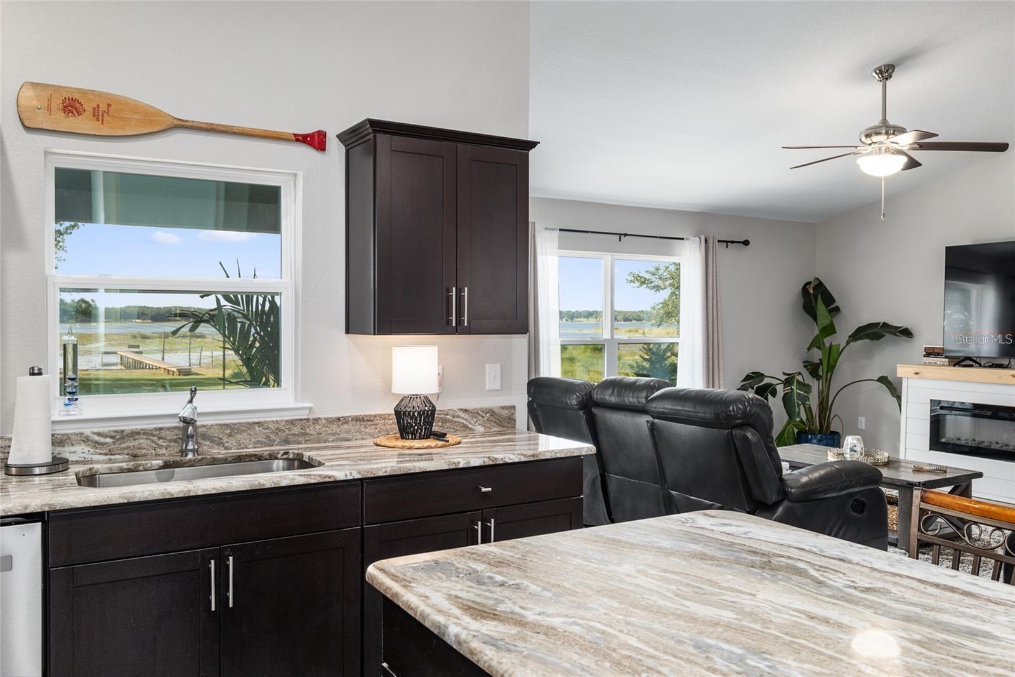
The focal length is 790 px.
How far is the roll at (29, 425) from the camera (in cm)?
259.1
